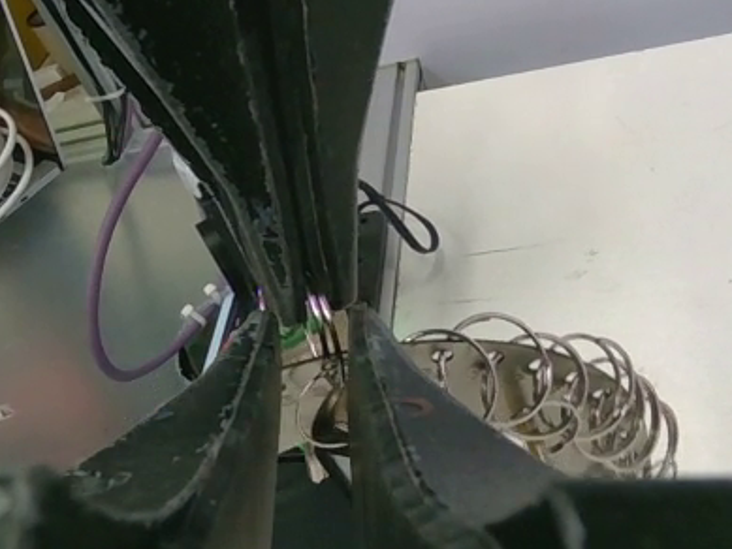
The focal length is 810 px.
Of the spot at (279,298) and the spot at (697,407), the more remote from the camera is the spot at (697,407).
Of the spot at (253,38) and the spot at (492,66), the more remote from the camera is the spot at (492,66).
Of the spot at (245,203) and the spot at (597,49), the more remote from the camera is the spot at (597,49).
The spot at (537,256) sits 517 millimetres from the camera.
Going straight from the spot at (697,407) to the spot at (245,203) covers 350 millimetres.
